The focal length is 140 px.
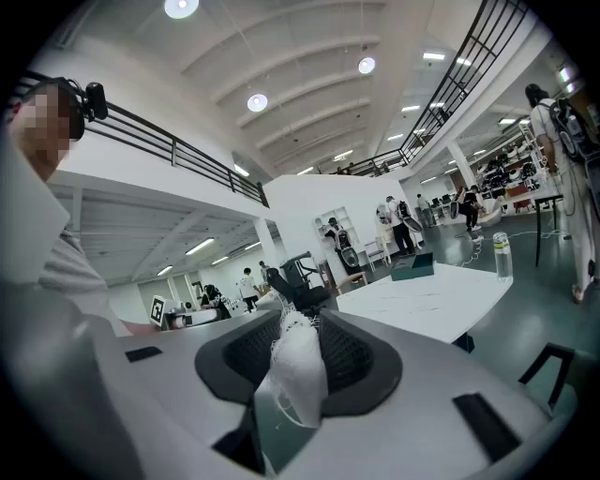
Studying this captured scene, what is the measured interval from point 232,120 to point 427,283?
6315 mm

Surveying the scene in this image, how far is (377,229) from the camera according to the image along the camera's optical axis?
353.5 cm

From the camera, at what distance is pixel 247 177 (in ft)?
20.550

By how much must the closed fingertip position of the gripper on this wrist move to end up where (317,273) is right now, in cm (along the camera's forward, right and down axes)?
(278.8, 35.1, 60.8)

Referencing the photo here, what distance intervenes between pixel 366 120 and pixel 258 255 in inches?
335.60

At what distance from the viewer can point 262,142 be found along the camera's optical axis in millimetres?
5295

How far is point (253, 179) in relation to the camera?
21.462ft

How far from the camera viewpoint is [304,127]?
5163mm

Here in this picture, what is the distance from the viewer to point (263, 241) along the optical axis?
3.405 metres

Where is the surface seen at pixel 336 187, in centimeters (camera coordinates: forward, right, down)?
(379.5, 99.5, -151.2)

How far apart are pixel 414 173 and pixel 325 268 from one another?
17.210 feet

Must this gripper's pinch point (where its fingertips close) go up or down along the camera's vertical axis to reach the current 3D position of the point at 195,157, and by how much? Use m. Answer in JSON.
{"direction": "up", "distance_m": 1.550}

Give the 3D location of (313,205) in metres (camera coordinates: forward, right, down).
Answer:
(3.916, 0.361, -1.009)

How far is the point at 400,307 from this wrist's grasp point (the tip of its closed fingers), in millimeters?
643

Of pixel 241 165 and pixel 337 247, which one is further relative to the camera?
pixel 241 165

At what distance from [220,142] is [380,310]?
15.497 ft

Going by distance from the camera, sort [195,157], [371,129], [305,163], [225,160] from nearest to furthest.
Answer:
[195,157] < [225,160] < [371,129] < [305,163]

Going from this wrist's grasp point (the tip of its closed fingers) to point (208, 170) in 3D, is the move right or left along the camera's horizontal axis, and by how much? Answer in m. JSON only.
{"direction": "left", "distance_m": 1.756}

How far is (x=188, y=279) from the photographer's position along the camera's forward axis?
5.712 meters

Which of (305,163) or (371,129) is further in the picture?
(305,163)

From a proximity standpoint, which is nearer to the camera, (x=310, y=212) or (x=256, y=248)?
(x=310, y=212)

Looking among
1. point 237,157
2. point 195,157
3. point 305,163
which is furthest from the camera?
point 305,163

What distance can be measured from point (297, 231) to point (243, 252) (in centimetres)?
354.8

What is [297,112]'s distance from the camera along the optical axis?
437.6 cm

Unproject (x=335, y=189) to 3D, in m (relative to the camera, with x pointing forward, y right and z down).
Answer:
(3.799, 0.967, -1.456)

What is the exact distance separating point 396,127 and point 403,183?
137.71 inches

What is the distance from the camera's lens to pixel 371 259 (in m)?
3.663
